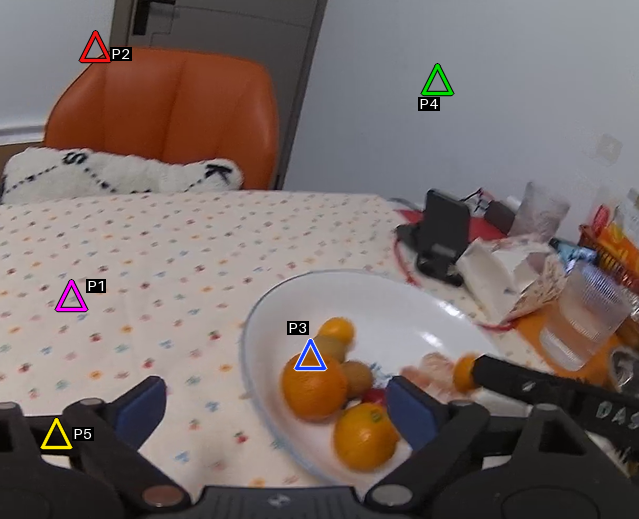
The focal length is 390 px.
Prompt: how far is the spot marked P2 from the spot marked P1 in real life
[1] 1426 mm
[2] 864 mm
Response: 1

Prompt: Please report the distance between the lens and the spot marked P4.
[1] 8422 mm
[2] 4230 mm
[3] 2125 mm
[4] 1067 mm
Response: 4

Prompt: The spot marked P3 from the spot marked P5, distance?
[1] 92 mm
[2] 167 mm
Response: 2

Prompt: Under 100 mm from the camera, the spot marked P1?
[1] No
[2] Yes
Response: 1

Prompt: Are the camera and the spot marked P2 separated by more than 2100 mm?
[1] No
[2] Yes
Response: 1

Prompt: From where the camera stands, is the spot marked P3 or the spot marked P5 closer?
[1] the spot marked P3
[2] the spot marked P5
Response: 2

